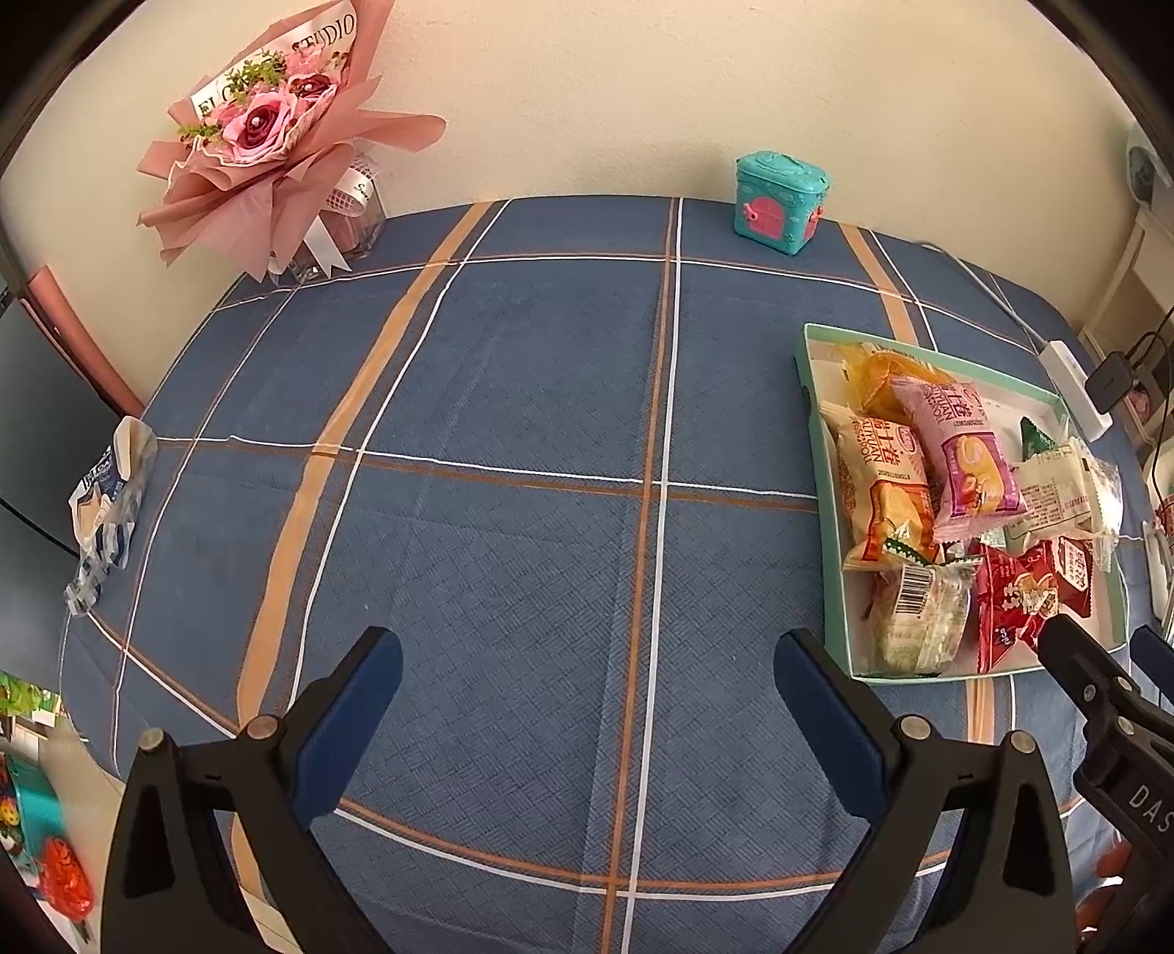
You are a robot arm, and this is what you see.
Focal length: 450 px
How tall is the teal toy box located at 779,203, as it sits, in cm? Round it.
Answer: 8 centimeters
